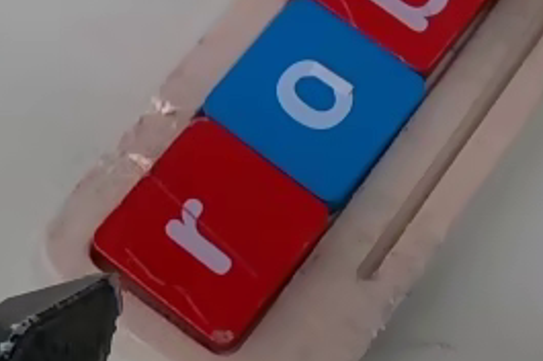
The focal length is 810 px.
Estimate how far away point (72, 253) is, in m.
0.14
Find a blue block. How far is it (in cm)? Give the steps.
Pixel: (316, 95)
Opposite edges: (250, 48), (384, 148)
Size in the image = √((384 − 250)² + (148 − 48)²) = 167 px
Physical size ≈ 3.1 cm
Depth = focal length × physical size / size in the image = 810 × 3.1 / 167 = 15.0 cm
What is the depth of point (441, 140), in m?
0.15
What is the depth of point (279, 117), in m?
0.15
